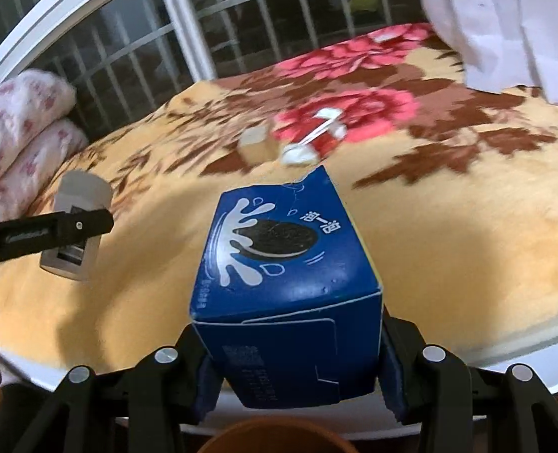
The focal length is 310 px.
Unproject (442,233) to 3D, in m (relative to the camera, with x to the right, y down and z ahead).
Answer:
(0.095, 0.004, 0.161)

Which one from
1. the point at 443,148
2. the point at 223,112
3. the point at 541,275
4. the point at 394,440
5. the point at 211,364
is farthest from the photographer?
the point at 223,112

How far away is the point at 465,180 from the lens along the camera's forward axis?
0.19m

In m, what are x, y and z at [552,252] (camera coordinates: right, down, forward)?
(0.153, 0.016, 0.122)

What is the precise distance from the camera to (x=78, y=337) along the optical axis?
0.686 ft

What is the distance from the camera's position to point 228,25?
2.388 ft

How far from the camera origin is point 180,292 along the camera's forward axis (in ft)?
0.65

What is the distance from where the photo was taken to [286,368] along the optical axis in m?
0.08

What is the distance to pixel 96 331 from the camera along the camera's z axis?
20.3 centimetres

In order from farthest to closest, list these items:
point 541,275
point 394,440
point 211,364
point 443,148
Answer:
point 394,440 > point 443,148 > point 541,275 > point 211,364

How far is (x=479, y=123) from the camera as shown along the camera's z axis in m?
0.29

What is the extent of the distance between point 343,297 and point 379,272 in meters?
0.10

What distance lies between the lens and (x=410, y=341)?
0.08m

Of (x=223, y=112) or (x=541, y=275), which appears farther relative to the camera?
(x=223, y=112)

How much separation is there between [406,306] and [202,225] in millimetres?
182

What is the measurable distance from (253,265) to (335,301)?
0.086 ft

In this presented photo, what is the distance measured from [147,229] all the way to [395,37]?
65.1 cm

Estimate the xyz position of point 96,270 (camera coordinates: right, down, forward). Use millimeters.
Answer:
(-176, 43, 257)

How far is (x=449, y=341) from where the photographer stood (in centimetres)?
13.3

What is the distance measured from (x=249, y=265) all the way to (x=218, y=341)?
2.3 centimetres

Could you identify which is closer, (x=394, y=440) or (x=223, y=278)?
(x=223, y=278)

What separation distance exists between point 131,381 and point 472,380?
9.2cm
